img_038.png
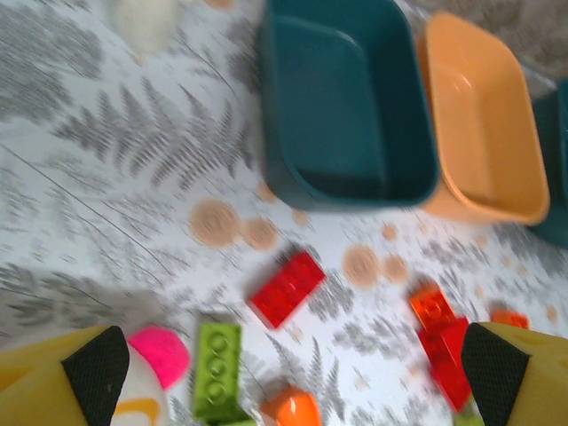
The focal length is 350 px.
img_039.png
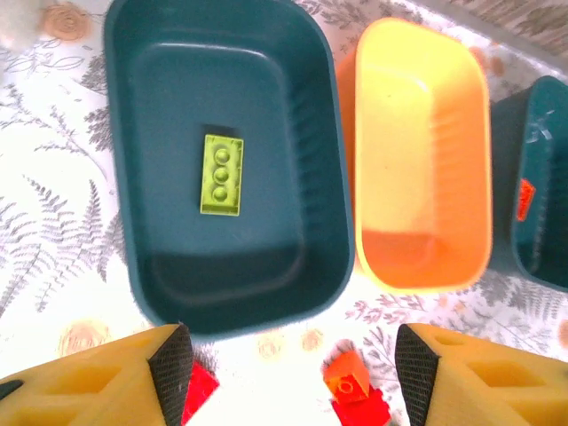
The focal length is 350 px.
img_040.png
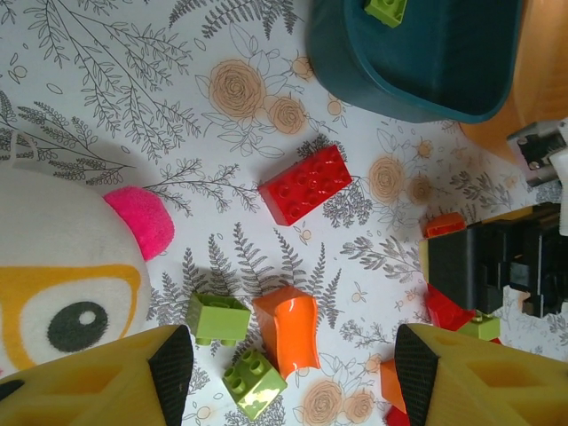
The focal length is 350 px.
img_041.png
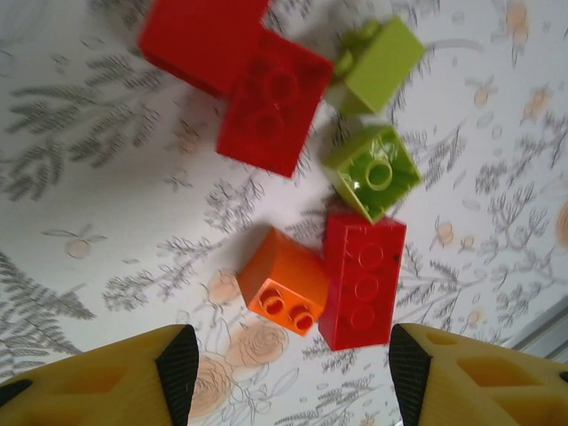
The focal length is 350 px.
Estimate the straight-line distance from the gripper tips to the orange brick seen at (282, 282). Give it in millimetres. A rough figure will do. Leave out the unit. 50
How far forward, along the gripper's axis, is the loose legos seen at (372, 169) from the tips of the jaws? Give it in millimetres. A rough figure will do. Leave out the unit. 78
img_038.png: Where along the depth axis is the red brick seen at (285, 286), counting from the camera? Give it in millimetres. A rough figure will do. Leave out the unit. 279
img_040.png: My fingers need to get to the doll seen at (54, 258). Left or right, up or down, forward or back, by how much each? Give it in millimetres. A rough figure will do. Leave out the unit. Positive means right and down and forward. -89, +0, +39
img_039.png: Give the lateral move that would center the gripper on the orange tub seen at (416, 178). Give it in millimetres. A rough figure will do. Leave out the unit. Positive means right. +143
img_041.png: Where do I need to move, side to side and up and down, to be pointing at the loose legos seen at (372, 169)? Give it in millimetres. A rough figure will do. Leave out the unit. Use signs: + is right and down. +36, -22
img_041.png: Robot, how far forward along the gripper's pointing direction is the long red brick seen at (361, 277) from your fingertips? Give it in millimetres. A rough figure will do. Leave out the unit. 63
